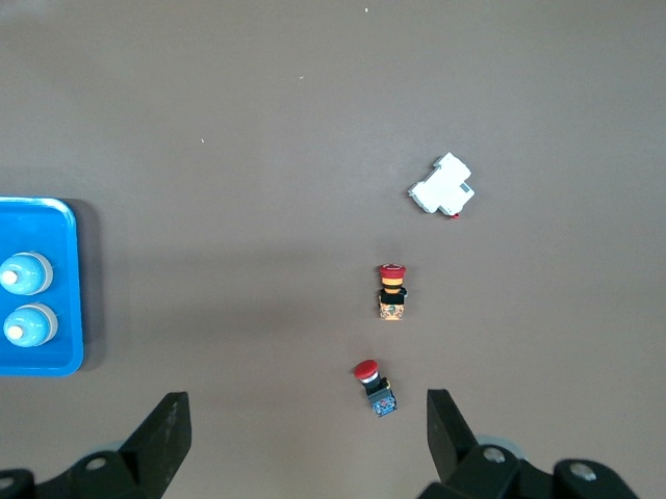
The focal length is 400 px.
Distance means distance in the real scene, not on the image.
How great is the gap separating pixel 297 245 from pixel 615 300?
0.486 m

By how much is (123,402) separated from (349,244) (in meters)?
0.434

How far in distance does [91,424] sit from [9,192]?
377 mm

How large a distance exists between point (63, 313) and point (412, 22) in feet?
2.186

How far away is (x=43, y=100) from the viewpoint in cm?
57.2

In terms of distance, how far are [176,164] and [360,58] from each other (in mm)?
303

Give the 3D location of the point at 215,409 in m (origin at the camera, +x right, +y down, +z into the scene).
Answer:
(-0.188, 0.248, 0.629)

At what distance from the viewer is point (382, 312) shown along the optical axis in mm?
585

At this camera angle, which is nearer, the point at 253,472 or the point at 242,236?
the point at 242,236

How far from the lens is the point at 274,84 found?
22.31 inches

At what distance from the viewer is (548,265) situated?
595mm

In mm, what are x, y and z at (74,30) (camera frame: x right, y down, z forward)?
(-366, -310, 560)

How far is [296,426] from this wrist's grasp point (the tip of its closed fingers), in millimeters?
518

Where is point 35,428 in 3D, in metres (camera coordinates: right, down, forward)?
(-0.477, 0.283, 0.636)

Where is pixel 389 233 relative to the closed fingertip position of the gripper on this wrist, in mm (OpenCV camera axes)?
(90, -86, 428)

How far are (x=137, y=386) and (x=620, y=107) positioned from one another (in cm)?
82.8

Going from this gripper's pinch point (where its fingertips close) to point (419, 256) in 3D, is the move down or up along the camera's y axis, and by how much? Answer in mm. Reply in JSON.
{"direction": "up", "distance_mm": 52}

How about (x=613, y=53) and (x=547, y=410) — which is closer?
(x=613, y=53)

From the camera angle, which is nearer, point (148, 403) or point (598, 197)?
point (598, 197)

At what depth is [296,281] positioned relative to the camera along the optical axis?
23.72 inches

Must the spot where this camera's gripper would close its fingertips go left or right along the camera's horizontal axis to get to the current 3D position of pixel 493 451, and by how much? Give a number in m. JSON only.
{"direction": "right", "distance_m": 0.052}

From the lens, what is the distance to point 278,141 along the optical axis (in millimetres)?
577

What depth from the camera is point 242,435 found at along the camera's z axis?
0.634 metres

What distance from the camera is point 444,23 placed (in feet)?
1.818

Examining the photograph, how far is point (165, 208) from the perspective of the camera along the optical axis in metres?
0.590
